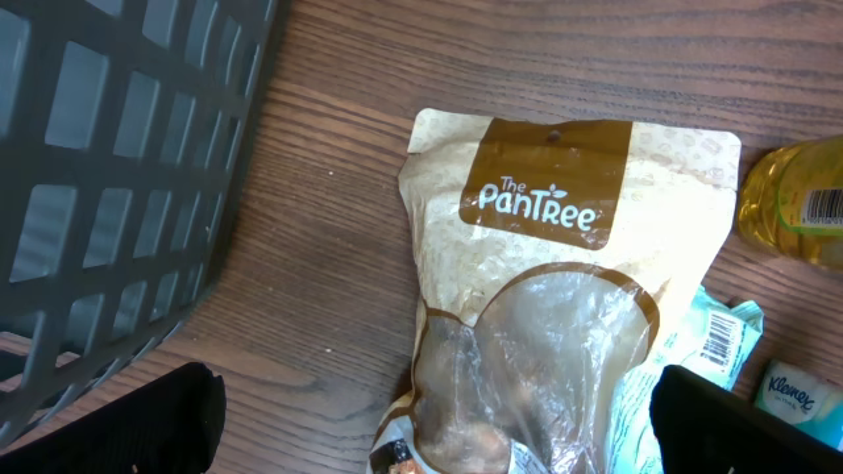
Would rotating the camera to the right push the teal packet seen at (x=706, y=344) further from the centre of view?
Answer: no
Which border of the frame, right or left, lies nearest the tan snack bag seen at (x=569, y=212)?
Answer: right
